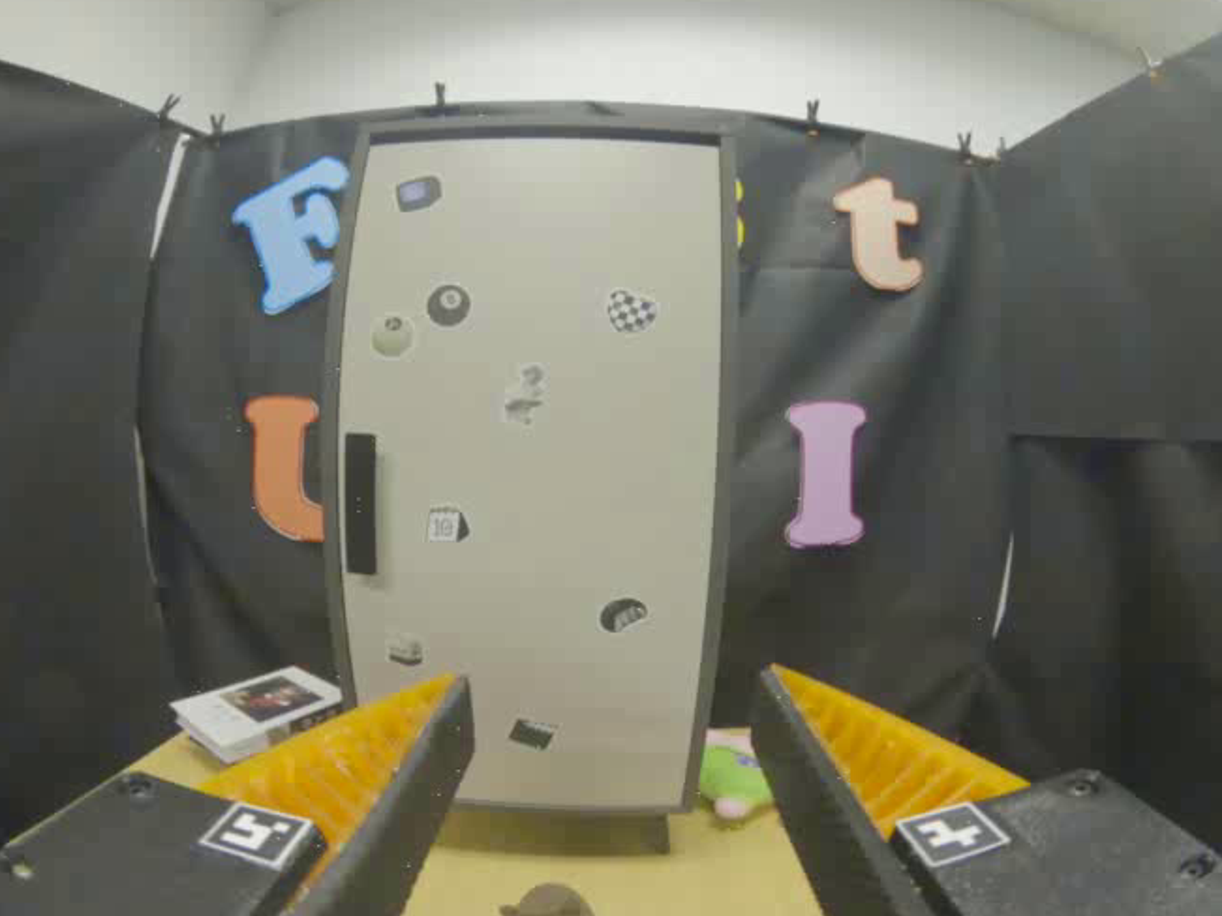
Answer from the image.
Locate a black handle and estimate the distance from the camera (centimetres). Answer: (359,505), 57.5 cm
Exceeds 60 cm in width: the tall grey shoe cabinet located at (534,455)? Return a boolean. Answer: False
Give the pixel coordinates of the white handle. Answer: Not found.
